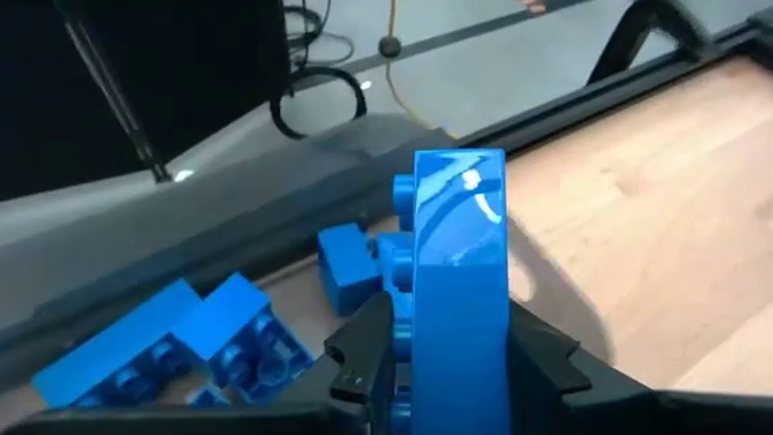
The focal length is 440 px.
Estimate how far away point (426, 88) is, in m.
1.55
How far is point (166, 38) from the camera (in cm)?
104.5
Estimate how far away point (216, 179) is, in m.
0.19
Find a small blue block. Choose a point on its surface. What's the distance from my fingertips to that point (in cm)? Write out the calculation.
Where the fingertips would meet: at (431, 322), depth ≈ 11.0 cm
Small blue block: at (230, 334), depth ≈ 15.4 cm
Ahead = object depth - fingertip depth = 15.4 - 11.0 = 4.4 cm
Right of the fingertips ≈ -6.7 cm
Down from the fingertips ≈ 1.2 cm
Distance = √(ahead² + right² + down²) = √(4.4² + (-6.7)² + 1.2²) = 8.1 cm
